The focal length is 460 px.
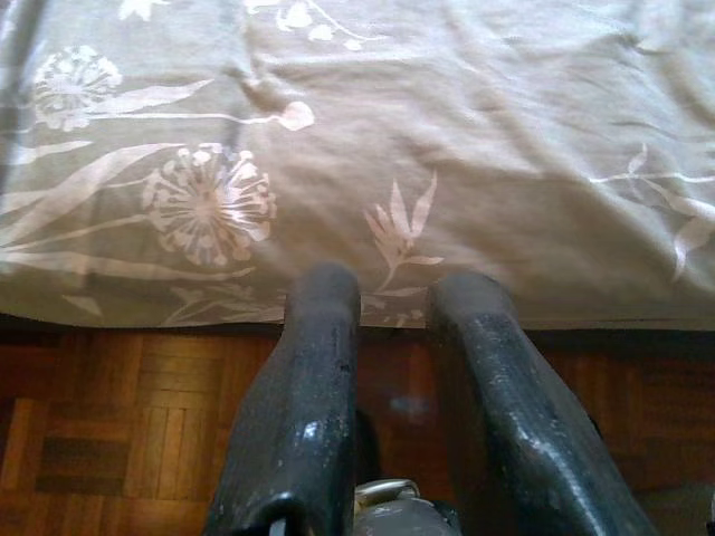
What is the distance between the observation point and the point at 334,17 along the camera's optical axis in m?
0.300

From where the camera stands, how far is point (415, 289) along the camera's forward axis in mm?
304

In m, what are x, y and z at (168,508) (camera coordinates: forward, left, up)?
(0.647, 0.275, -0.346)

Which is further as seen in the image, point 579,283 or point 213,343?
point 213,343

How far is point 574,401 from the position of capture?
6.1cm

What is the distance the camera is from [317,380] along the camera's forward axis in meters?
0.062

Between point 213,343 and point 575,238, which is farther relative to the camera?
point 213,343

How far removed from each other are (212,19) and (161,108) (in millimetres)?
72

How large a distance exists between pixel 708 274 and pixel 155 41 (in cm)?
39.2

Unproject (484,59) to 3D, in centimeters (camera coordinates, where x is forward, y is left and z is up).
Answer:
(29.2, -8.2, 13.6)

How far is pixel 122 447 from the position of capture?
2.169 feet

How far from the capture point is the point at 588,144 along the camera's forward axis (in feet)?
0.919

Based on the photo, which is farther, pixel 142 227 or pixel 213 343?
pixel 213 343

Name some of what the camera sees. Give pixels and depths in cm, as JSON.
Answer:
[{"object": "wooden floor", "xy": [101, 424], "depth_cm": 66.5}]

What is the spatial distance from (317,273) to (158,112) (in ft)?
0.805

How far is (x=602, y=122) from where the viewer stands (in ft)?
0.930

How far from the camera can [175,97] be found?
288mm

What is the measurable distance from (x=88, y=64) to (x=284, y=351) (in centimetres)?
31.1
